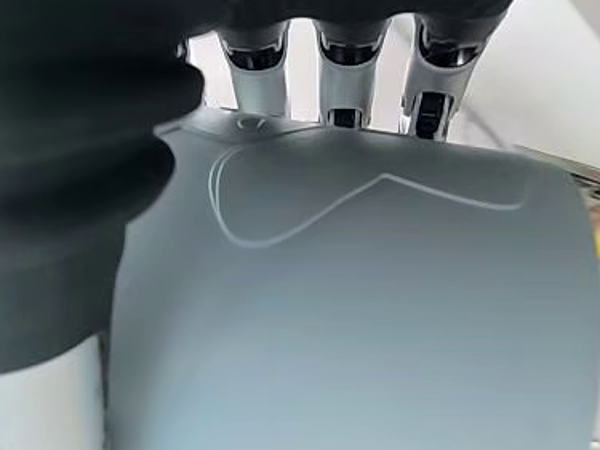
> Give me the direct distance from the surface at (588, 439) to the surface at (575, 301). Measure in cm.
About 2 centimetres.
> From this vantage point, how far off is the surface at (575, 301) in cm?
About 9 centimetres.
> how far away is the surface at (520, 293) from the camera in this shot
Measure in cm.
About 9 centimetres.
